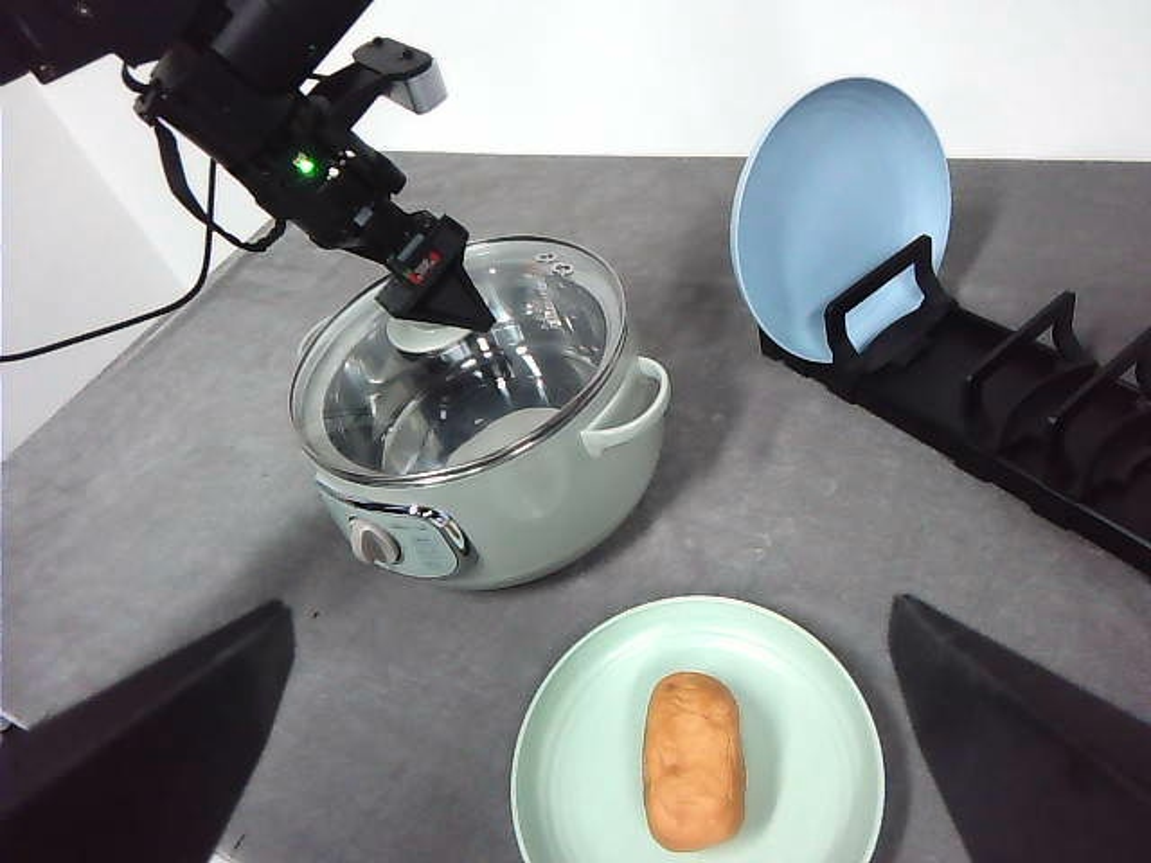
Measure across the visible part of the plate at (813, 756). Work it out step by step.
Physical size ≈ 19.6 cm
Edge pixels: (520, 729), (874, 729)
Size in pixels = 874 - 520 = 354 px
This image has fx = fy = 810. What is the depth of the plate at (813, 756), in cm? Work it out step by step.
Distance = focal length · physical size / size in pixels = 810 · 19.6 / 354 = 44.8 cm
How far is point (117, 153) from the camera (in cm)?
144.1
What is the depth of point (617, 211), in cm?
87.8
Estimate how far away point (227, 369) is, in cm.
86.1
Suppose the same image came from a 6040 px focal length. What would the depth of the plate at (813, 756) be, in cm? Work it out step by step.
Distance = focal length · physical size / size in pixels = 6040 · 19.6 / 354 = 334.4 cm
